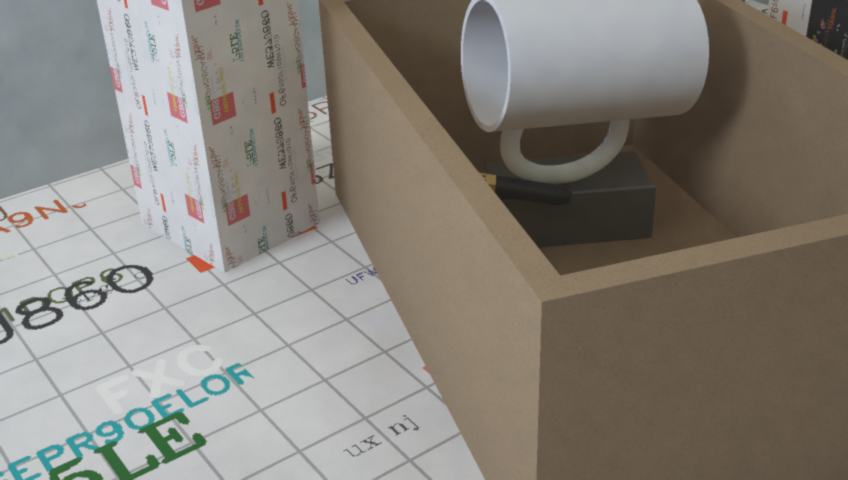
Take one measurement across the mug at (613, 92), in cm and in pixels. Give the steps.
Real size ≈ 11.5 cm
Opposite edges: (465, 92), (700, 92)
Size in the image = 700 - 465 = 235 px
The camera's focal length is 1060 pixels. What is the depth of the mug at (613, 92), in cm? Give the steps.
Depth = focal length · real size / size in the image = 1060 · 11.5 / 235 = 51.9 cm
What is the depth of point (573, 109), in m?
0.500
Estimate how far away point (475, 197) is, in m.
0.377
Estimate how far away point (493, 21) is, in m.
0.528
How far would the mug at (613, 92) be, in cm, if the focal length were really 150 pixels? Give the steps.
Depth = focal length · real size / size in the image = 150 · 11.5 / 235 = 7.3 cm
